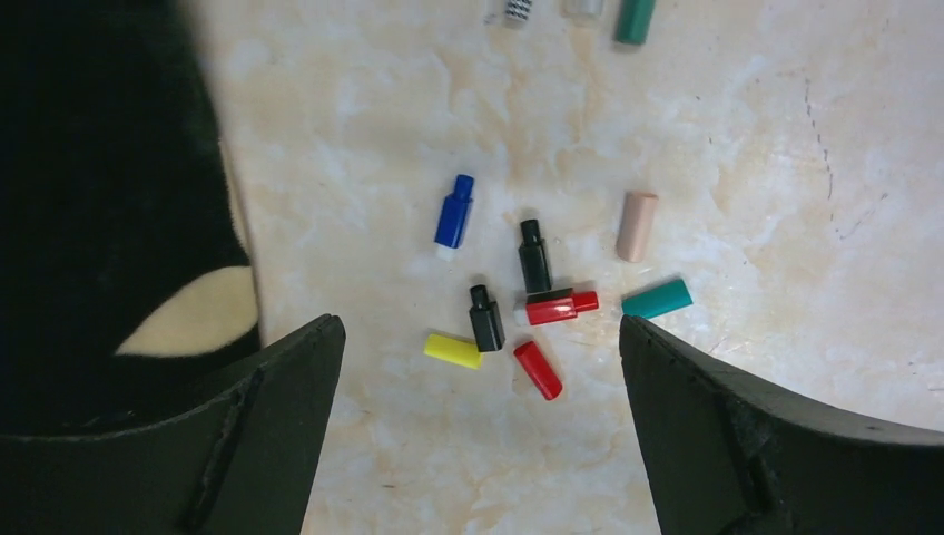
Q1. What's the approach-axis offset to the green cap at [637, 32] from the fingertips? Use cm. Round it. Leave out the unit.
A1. 11

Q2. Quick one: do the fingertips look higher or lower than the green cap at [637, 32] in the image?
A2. lower

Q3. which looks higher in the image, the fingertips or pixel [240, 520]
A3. the fingertips

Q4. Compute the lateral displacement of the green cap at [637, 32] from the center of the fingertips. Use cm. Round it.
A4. 6 to the right

